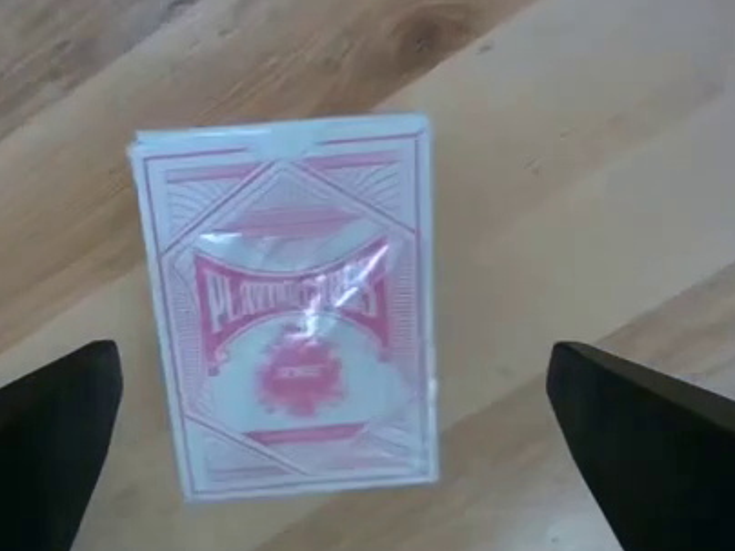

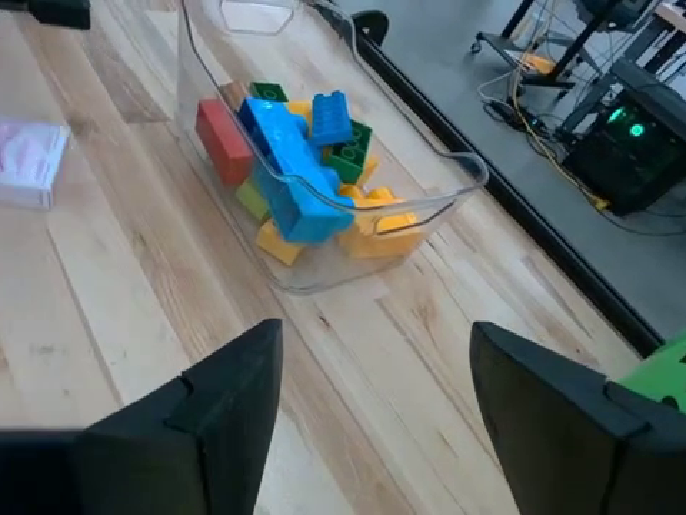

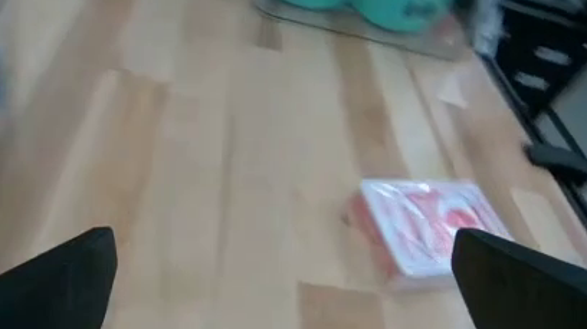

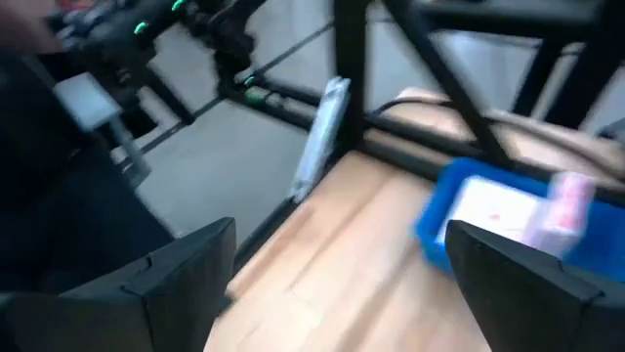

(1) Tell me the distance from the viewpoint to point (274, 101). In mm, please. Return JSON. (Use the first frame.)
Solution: {"value_mm": 145}
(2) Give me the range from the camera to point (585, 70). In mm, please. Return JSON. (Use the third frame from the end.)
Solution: {"value_mm": 3479}
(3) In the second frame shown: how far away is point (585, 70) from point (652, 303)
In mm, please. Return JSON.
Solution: {"value_mm": 2046}
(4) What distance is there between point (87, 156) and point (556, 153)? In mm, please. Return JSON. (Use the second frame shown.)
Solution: {"value_mm": 2971}
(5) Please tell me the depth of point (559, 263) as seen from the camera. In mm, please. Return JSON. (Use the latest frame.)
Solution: {"value_mm": 73}
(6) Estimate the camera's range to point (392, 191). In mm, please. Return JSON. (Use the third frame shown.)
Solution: {"value_mm": 292}
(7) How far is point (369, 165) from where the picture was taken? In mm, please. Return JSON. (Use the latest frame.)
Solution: {"value_mm": 443}
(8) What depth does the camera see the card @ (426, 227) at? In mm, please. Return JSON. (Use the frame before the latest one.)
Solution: {"value_mm": 281}
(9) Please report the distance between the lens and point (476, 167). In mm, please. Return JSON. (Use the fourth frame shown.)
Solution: {"value_mm": 341}
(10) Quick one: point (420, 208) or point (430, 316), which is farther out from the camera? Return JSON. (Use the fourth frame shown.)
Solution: {"value": "point (420, 208)"}
